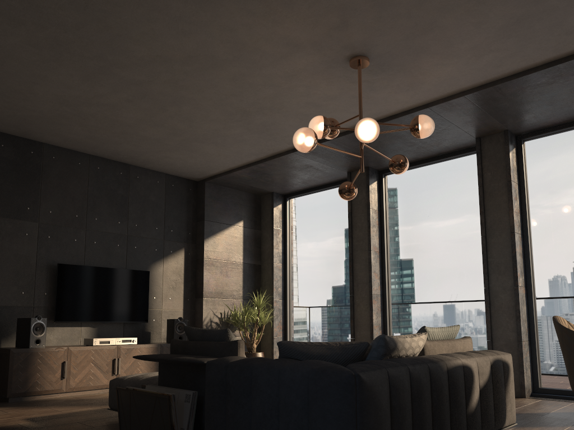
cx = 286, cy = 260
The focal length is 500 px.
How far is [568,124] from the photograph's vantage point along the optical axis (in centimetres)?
548

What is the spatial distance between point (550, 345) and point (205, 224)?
492 centimetres

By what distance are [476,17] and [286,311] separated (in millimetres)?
5422

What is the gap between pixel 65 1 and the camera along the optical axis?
11.5 feet

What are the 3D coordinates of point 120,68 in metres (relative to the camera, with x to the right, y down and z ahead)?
(-1.48, -1.71, 4.40)

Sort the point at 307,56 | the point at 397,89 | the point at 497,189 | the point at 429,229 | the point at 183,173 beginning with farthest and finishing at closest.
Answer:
the point at 183,173, the point at 429,229, the point at 497,189, the point at 397,89, the point at 307,56

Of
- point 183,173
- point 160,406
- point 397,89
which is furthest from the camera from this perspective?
point 183,173

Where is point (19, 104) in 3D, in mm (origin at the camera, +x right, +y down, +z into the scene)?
(-2751, -1608, 5098)

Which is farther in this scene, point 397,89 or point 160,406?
point 397,89

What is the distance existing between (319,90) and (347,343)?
9.63ft

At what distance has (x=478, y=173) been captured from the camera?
5.87 meters

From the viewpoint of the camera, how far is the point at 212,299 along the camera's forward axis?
758 cm

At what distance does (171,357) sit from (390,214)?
4550 millimetres

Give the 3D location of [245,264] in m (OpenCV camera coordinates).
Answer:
(-0.68, 0.07, 8.14)

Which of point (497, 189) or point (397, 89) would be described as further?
point (497, 189)

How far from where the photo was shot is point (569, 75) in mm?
4466

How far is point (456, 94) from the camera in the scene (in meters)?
4.90

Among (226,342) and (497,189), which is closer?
(226,342)

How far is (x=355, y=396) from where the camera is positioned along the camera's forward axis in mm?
2223

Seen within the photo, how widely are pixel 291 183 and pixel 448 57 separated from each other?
383 cm

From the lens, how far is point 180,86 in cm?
473

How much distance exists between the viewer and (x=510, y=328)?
18.0ft

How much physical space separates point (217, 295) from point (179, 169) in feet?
6.51
